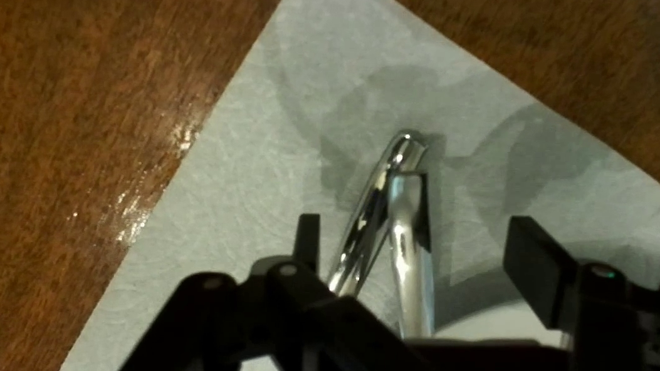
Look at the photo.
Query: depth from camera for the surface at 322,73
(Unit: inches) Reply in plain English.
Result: The distance between the lens and the surface at 322,73 is 7.2 in.
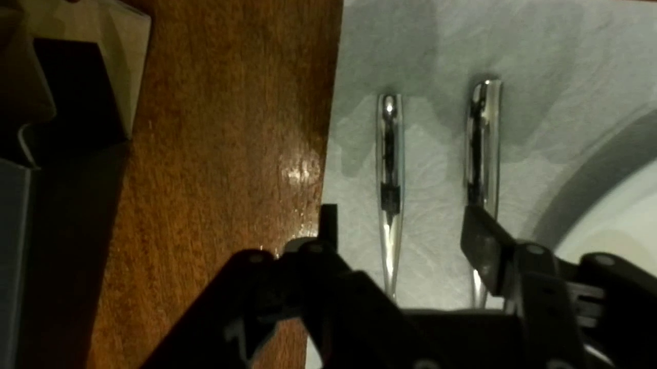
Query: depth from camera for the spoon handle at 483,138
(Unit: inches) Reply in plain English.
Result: The distance between the lens and the spoon handle at 483,138 is 7.4 in.
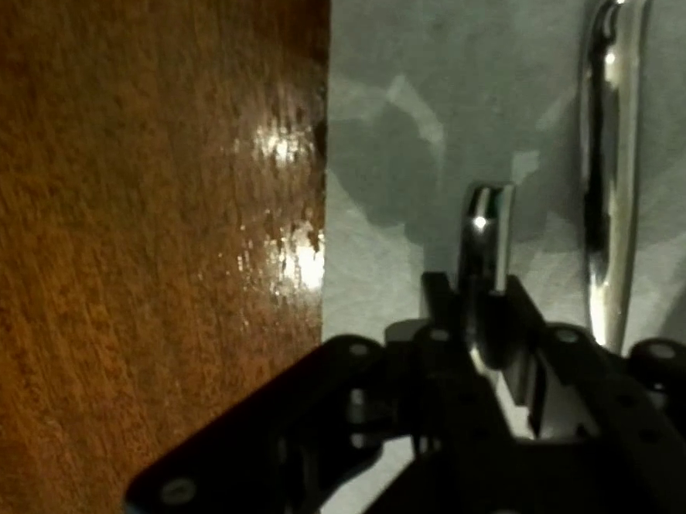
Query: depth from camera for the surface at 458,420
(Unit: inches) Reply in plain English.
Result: The distance between the lens and the surface at 458,420 is 3.6 in.
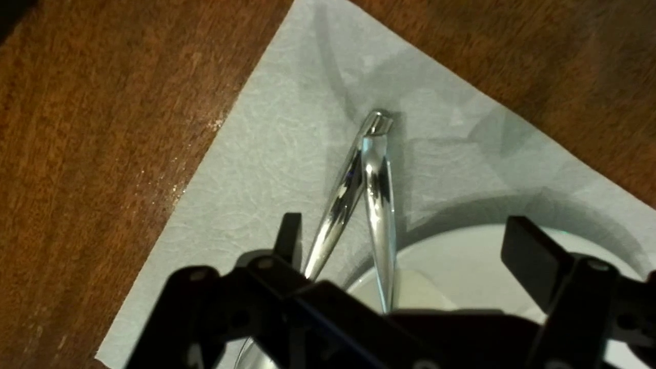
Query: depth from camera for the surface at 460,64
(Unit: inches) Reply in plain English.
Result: The distance between the lens and the surface at 460,64 is 8.2 in.
